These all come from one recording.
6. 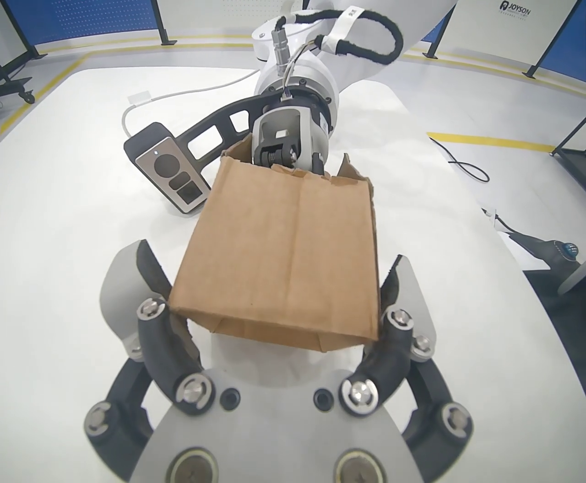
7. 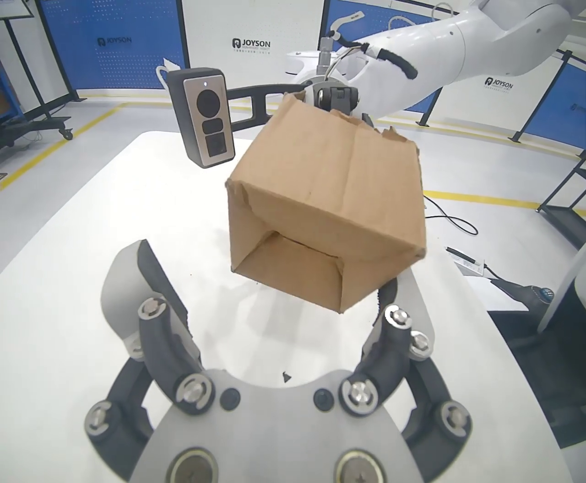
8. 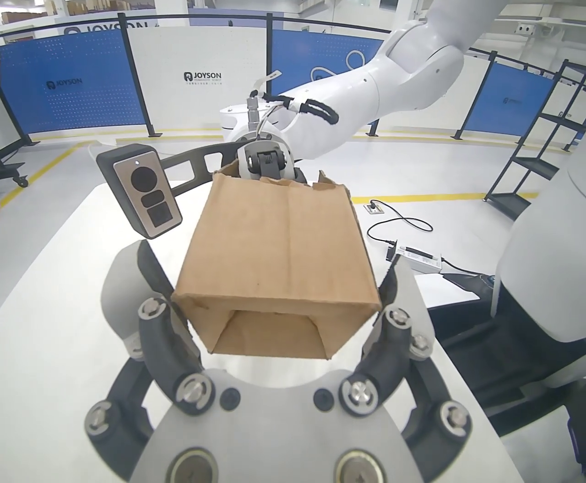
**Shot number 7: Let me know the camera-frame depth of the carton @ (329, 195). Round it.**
8 cm

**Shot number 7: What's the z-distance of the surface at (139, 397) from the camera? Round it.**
7 cm

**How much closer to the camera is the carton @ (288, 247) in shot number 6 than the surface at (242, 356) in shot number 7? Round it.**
11 cm

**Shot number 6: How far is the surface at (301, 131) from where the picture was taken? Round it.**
13 cm

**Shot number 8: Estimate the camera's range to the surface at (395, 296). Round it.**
9 cm

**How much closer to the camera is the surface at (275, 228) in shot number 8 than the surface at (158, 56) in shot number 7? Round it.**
215 cm

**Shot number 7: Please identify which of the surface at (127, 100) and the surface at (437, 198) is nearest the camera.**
the surface at (437, 198)

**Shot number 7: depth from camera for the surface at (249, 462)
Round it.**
5 cm

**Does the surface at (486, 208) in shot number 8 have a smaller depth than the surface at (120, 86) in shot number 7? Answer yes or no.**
yes

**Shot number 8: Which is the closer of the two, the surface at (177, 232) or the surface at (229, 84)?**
the surface at (177, 232)

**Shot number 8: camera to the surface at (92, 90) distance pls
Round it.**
220 cm

